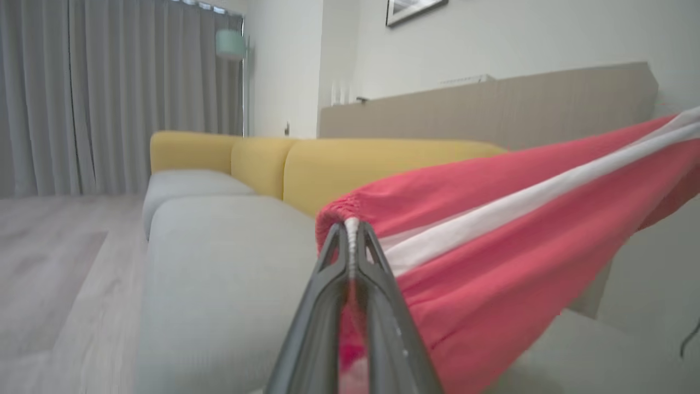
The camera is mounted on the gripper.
Q: Say the depth of pixel [577, 90].
[A] 1.07 meters
[B] 0.68 meters
A: B
Q: What's the length of the vector from pixel [156, 236] to pixel [184, 41]?
[A] 4.17 meters
[B] 2.95 meters
A: B
Q: I'd like the distance from the camera to pixel [156, 236].
[A] 1.63 meters
[B] 3.30 meters
[C] 0.81 meters
A: C
